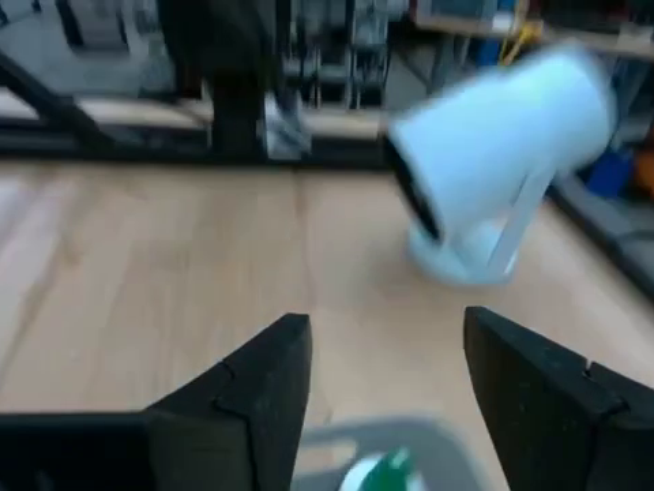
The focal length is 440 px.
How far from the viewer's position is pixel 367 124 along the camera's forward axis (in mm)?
595

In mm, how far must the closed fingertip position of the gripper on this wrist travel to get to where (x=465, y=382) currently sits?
217

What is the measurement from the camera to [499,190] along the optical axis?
1.031 feet

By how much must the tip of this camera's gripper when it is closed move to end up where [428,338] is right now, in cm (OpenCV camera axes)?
(6.0, 5.0, 21.6)

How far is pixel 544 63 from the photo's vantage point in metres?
0.323

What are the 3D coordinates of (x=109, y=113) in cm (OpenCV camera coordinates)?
(-25.1, -15.2, 52.1)

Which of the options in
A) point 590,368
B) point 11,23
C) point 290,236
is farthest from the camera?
point 11,23

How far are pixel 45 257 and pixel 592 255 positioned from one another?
49.4 centimetres

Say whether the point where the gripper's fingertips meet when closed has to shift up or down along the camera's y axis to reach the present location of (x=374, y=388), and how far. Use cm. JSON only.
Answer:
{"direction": "down", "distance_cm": 7.4}

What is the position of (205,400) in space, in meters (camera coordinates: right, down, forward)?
(-0.017, 0.022, 0.062)

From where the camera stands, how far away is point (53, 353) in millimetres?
282

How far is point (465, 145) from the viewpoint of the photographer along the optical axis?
305 millimetres

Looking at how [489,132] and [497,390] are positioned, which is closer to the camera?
[497,390]

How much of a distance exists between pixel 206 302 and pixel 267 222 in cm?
11.3

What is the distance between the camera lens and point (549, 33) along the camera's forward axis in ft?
6.509

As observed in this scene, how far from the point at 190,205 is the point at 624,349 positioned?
0.395 metres

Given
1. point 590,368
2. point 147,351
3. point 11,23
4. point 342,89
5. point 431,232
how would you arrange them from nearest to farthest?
point 590,368, point 147,351, point 431,232, point 342,89, point 11,23

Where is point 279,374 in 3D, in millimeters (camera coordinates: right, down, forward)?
(-8, 21, 74)

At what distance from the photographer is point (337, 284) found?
362 mm

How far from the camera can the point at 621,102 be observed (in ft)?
8.215

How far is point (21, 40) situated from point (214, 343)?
3746 millimetres

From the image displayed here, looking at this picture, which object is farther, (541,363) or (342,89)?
(342,89)

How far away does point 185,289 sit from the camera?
338 mm

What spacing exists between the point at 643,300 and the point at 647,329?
0.128 feet

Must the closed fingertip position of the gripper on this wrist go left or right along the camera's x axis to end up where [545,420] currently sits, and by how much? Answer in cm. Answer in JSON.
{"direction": "right", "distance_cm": 2.0}

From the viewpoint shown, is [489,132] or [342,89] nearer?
[489,132]

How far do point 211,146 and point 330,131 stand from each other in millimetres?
153
